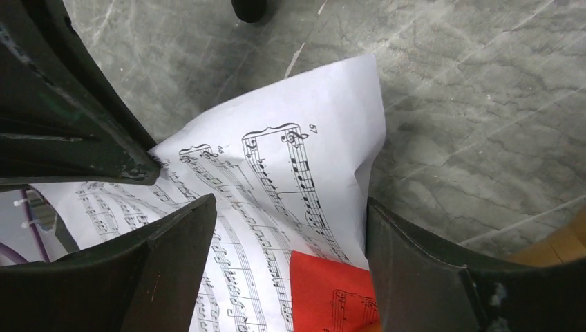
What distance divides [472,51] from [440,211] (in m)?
0.075

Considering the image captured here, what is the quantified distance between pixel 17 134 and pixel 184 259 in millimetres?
91

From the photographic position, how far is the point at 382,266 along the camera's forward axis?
110mm

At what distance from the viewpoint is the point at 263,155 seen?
0.423 feet

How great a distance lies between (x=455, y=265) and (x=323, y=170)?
0.205 ft

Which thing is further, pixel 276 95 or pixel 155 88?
pixel 155 88

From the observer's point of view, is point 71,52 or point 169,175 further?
point 169,175

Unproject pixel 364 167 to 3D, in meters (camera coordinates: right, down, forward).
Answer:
(0.026, 0.001, 0.119)

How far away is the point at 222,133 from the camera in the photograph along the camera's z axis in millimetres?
136

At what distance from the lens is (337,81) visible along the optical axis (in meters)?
0.110

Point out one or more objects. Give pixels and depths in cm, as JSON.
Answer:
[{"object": "white page", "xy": [304, 138], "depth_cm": 11.8}]

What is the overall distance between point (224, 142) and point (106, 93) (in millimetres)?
69

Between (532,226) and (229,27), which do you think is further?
(229,27)

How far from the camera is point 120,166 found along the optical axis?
15.3cm

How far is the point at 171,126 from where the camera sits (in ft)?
0.778

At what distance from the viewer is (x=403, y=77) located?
14.7 cm

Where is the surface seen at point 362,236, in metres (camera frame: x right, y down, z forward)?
(0.028, 0.032, 0.132)

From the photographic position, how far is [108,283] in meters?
0.067
